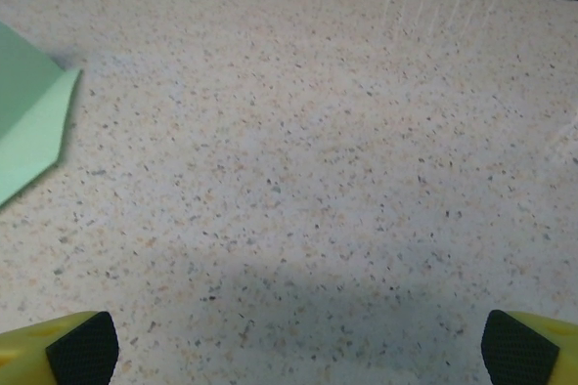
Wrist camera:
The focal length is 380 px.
Query: What's the remaining forward stroke to the paper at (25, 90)?
Result: ~18.3 centimeters
Query: Horizontally speaking, is the paper right of the tool tip? Answer yes or no.
Result: no
Query: Per the end effector's camera, does it need to go up or down to point at the paper?
Result: up
